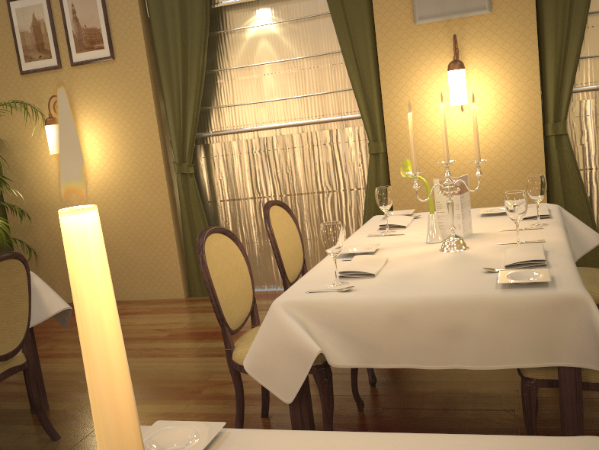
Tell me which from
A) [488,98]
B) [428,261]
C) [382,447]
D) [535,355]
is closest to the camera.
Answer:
[382,447]

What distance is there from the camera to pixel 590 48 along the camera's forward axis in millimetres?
4639

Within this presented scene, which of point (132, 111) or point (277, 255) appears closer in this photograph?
point (277, 255)

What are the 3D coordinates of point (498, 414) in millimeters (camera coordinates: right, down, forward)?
(867, 824, 2914)

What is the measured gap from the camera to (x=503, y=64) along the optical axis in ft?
15.1

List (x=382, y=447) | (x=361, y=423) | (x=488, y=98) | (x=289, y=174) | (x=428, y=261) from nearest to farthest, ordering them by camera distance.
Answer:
(x=382, y=447) → (x=428, y=261) → (x=361, y=423) → (x=488, y=98) → (x=289, y=174)

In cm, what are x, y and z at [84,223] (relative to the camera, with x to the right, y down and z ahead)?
(-9, 0, 28)

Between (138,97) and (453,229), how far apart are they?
349cm

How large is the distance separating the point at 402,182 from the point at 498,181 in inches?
27.0

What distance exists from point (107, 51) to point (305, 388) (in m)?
3.99

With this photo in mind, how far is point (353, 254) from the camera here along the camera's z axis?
2945 millimetres

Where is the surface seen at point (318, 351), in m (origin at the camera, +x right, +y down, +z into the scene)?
(0.06, 0.40, 2.13)

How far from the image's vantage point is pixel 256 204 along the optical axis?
18.2 ft

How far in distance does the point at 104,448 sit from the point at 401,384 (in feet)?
10.5

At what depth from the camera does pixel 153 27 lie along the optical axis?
537 centimetres

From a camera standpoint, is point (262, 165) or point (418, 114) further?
point (262, 165)

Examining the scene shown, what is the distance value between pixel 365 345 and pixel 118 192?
3.93 metres

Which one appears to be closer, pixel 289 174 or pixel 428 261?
pixel 428 261

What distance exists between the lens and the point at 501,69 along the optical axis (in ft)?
15.2

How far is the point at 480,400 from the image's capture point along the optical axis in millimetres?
3079

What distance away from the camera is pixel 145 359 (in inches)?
167

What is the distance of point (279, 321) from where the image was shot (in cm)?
228

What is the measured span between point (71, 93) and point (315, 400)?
365cm
